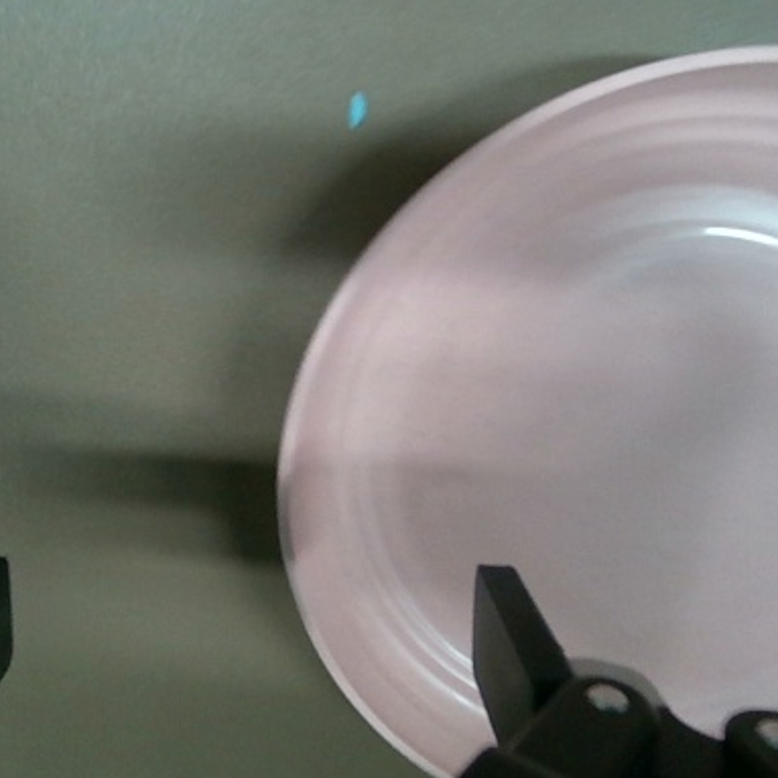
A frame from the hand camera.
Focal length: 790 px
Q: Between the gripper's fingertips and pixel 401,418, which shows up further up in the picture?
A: pixel 401,418
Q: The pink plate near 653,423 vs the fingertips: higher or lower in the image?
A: higher
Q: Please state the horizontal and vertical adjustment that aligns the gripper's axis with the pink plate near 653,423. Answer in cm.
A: 10.2 centimetres to the right; 3.0 centimetres up
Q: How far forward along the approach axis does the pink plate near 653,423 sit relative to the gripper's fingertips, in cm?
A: 3.9 centimetres
